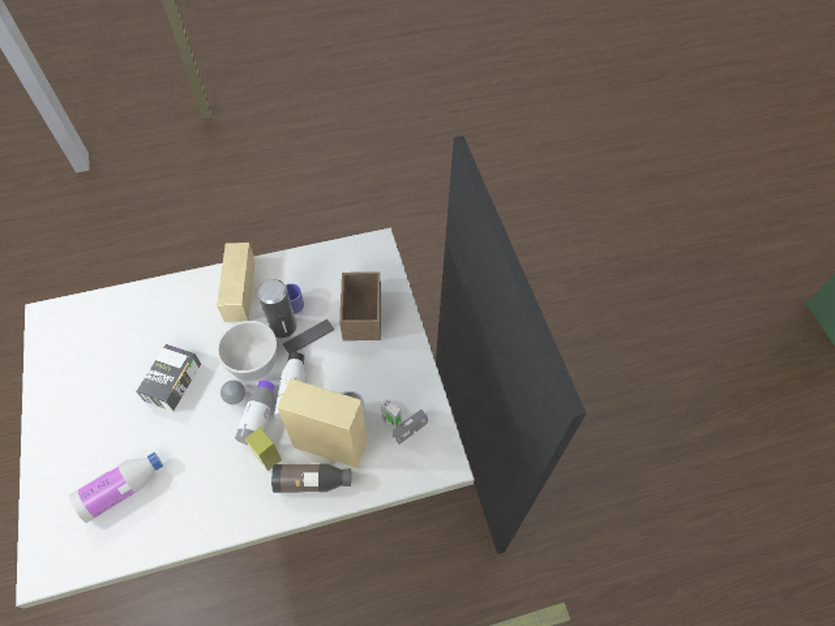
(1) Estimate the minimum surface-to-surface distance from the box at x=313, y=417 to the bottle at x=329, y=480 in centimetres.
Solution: 1.1
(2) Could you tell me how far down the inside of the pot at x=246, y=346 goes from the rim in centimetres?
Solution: 4.6
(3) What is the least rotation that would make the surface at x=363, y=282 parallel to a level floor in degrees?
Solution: 90
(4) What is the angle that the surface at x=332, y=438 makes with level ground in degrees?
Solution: 90
